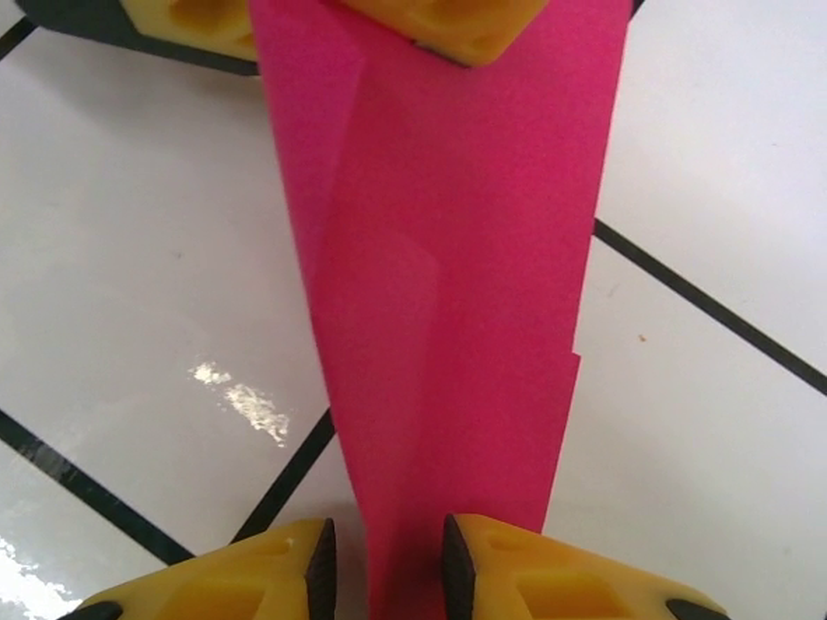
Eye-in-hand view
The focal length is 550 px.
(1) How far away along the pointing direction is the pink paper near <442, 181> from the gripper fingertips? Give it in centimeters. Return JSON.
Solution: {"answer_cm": 3.2}
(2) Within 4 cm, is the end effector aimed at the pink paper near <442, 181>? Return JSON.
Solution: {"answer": false}
